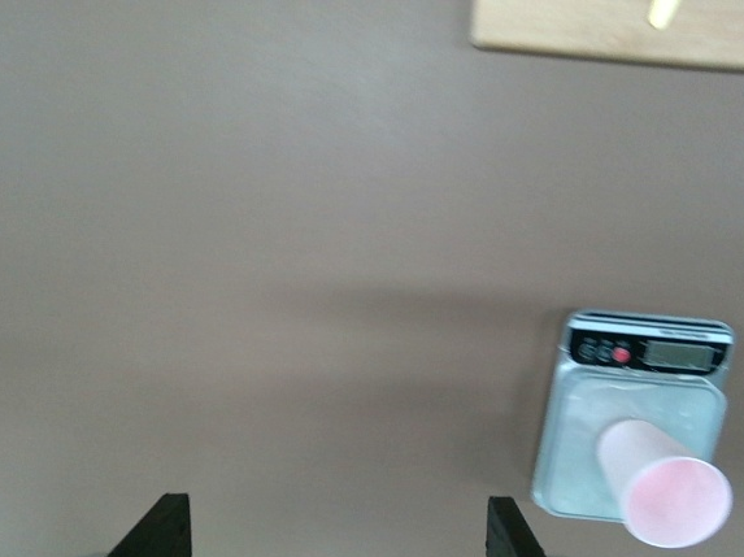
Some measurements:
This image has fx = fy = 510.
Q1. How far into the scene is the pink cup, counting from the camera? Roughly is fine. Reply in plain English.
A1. The range from the camera to the pink cup is 15 inches.

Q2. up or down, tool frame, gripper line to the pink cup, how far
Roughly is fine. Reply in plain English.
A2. In the gripper frame, the vertical correction needed to align with the pink cup is 4 inches down.

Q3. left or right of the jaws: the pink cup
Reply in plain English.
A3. Relative to the gripper, the pink cup is on the right.

